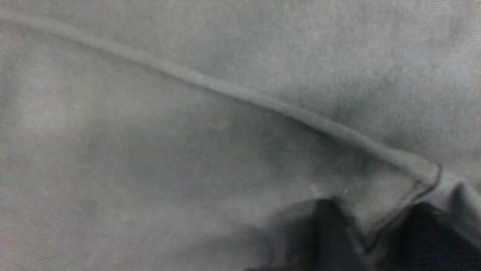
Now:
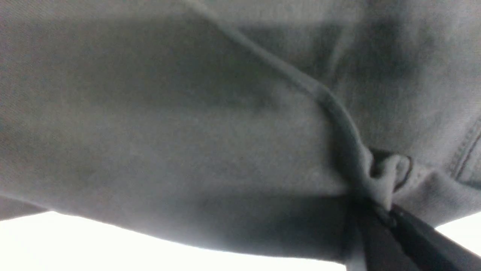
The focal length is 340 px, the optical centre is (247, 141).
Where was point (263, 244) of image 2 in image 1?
out of view
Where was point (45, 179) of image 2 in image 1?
out of view
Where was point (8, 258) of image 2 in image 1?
out of view
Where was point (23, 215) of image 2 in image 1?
out of view
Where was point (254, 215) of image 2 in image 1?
out of view
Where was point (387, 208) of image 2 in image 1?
on the gripper
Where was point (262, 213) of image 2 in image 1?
out of view
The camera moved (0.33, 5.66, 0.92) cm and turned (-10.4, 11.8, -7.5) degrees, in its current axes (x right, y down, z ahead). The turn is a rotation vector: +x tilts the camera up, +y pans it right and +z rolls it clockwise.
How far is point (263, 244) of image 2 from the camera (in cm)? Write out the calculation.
Match in image 1: out of view, so can't triangulate
Depth ≈ 13.9 cm
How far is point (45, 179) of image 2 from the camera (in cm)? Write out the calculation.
Match in image 1: out of view, so can't triangulate
Depth ≈ 13.5 cm
